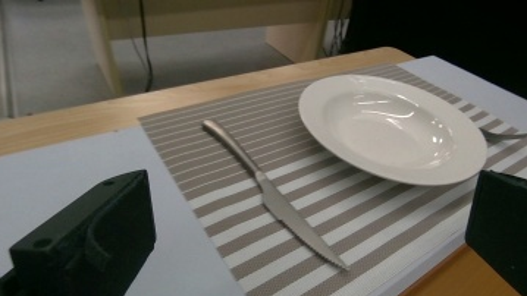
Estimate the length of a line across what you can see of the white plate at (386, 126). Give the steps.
True size ≈ 20.7 cm
Opposite edges: (300, 99), (485, 160)
Size in pixels = √((485 - 300)² + (160 - 99)²) = 195 px
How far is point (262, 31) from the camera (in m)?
2.588
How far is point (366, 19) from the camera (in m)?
1.508
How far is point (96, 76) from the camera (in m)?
1.782
